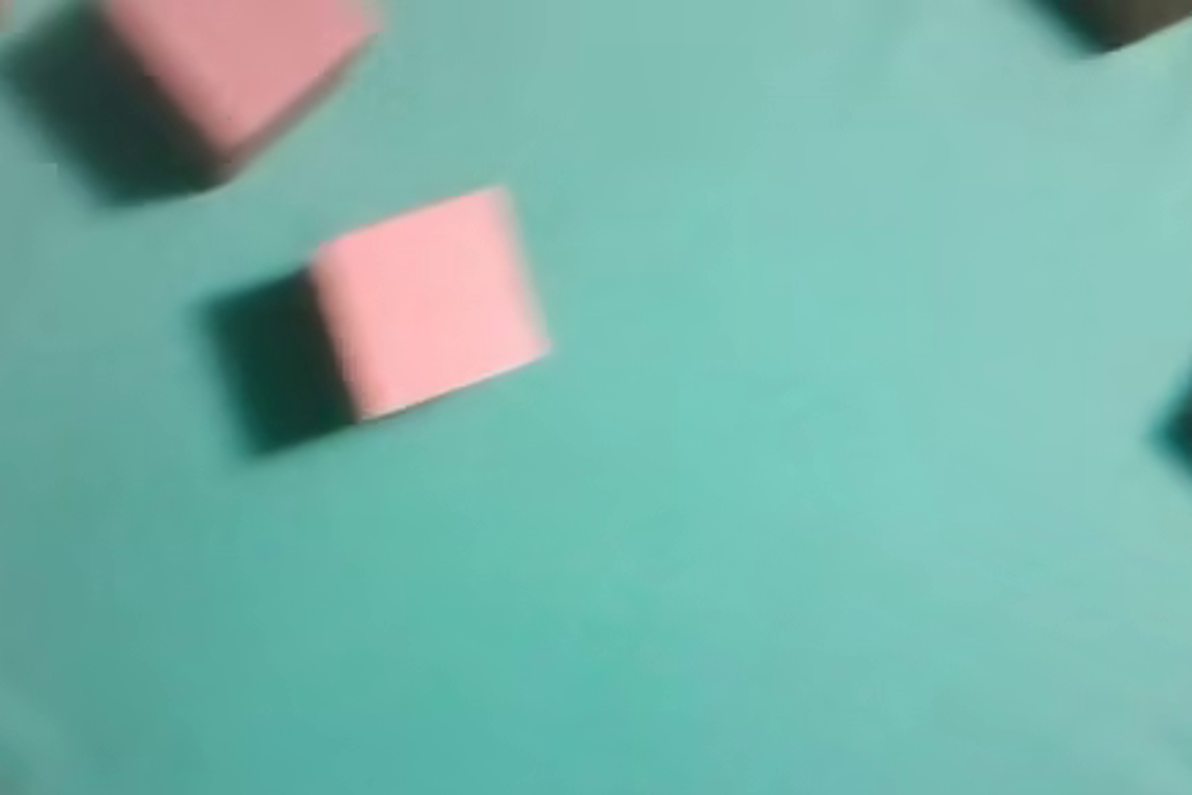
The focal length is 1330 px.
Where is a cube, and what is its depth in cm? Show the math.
Location: (431, 314)
Edge pixels: (329, 336), (523, 271)
Size in the image = sqrt((523 - 329)**2 + (336 - 271)**2) = 205 px
True size ~ 3.6 cm
Depth = focal length * true size / size in the image = 1330 * 3.6 / 205 = 23.4 cm
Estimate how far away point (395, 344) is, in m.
0.233
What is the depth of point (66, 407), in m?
0.241
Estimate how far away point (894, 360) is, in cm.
28.9
